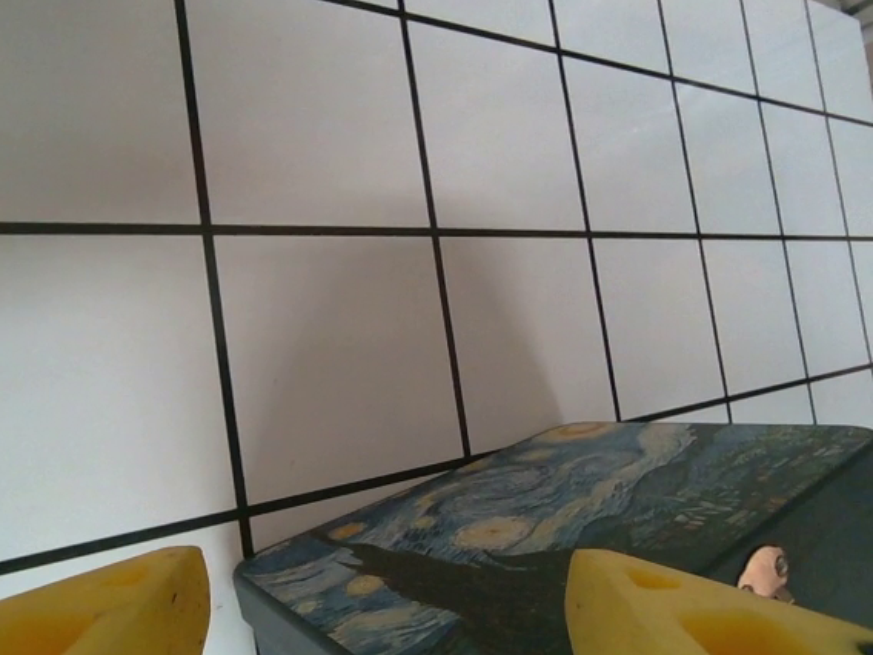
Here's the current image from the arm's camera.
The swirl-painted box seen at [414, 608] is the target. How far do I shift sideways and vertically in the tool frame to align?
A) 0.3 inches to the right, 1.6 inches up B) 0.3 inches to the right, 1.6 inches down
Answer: B) 0.3 inches to the right, 1.6 inches down
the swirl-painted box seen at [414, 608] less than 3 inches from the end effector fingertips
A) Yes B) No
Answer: A) Yes
